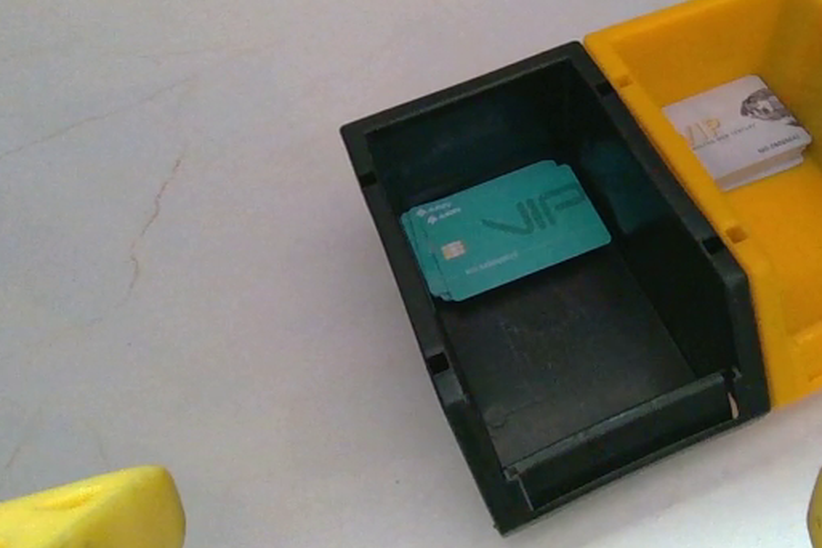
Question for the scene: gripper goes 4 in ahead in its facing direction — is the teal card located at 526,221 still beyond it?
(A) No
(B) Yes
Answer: B
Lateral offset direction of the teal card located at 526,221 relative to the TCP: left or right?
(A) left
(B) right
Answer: B
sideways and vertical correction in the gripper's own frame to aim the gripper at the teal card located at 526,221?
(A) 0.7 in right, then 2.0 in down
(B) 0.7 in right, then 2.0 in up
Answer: A
